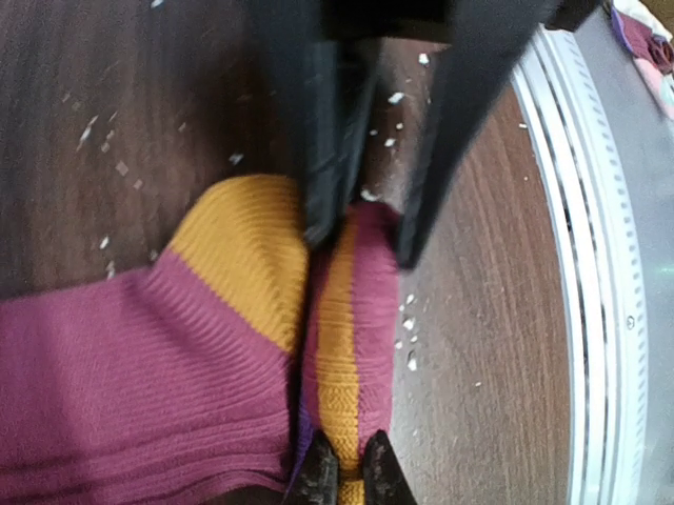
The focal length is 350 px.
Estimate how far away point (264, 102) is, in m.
0.109
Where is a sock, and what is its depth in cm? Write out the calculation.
Position in the image: (348, 363)
Edges: (304, 350), (392, 356)
Span in pixels = sqrt((392 - 304)**2 + (356 - 350)**2) = 88 px
Actual span ~ 2.2 cm
Distance = focal length * actual span / span in pixels = 350 * 2.2 / 88 = 8.8 cm
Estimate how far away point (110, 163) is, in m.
0.086
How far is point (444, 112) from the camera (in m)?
0.063
